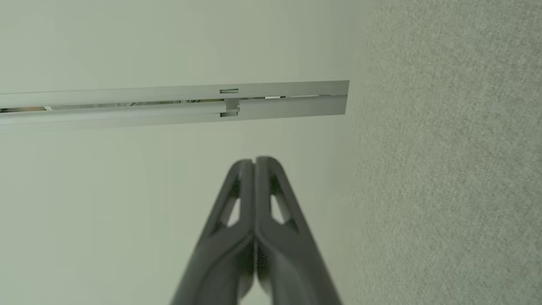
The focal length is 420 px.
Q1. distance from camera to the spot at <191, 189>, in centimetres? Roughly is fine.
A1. 90 centimetres

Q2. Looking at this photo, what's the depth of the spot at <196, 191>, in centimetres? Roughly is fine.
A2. 91 centimetres

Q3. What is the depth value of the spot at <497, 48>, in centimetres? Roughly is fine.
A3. 20 centimetres

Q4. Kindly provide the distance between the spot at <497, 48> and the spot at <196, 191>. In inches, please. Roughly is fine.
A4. 30 inches

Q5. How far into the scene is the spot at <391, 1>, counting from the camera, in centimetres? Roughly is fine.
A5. 33 centimetres

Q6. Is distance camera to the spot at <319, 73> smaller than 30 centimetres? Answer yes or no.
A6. no

